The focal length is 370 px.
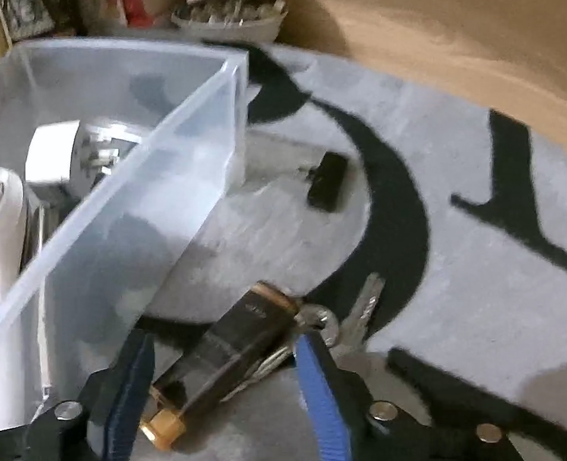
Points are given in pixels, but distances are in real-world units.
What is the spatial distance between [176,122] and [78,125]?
0.09 metres

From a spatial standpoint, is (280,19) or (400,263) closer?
(400,263)

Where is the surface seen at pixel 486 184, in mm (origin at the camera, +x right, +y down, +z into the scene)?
(141, -33, 224)

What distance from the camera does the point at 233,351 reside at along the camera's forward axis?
133 millimetres

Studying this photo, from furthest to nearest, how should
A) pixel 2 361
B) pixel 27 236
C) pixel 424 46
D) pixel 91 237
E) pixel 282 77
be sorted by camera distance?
pixel 424 46, pixel 282 77, pixel 27 236, pixel 91 237, pixel 2 361

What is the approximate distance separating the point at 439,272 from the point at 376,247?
3.6cm

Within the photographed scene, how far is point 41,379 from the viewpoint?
0.09m

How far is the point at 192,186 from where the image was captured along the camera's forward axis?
0.16 metres

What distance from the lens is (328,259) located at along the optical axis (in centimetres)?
17.7

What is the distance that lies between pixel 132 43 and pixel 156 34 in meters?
0.15

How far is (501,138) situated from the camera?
0.846ft

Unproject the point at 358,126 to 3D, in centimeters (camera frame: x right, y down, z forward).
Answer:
(5.4, -7.2, 24.7)

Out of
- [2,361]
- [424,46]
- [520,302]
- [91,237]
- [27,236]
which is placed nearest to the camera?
[2,361]

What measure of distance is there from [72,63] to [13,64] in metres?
0.05

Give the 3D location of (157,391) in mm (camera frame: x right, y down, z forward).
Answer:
(-45, 59, 119)

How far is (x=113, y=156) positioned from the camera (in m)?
0.20

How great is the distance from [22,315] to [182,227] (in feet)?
0.31

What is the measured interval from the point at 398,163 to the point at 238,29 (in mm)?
176

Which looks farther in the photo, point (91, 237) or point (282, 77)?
point (282, 77)

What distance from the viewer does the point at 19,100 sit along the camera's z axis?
0.619ft

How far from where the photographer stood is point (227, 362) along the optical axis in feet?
0.42

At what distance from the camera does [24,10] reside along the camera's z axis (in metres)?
0.21

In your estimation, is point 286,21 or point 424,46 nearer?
point 424,46
